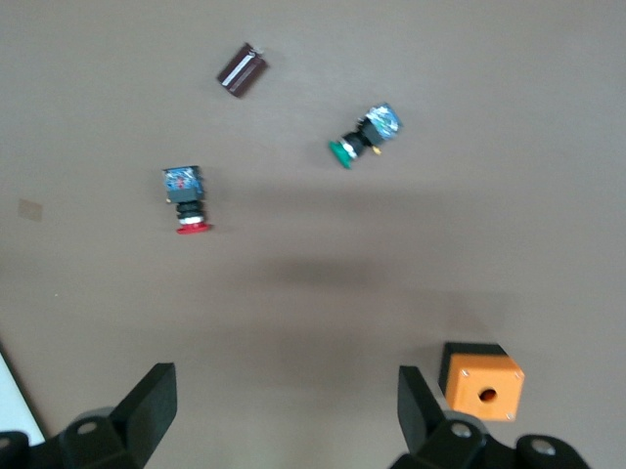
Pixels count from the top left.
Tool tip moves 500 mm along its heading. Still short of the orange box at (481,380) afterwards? no
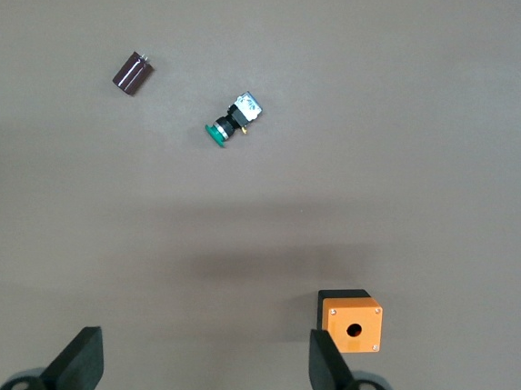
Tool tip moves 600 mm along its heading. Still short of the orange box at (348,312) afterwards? no
